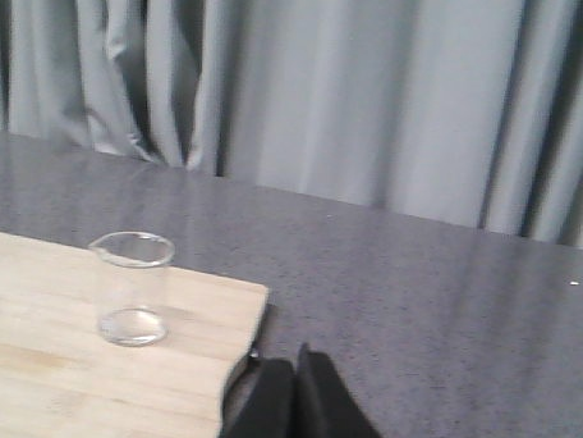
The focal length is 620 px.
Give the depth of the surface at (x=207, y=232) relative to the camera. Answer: 64.1 cm.
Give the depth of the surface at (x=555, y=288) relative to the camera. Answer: 64.4 cm.
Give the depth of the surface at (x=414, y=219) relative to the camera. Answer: 78.0 cm.
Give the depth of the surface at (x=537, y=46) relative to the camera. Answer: 71.3 cm.
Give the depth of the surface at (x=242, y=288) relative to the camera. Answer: 50.0 cm.
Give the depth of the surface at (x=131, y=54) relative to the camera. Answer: 76.9 cm.
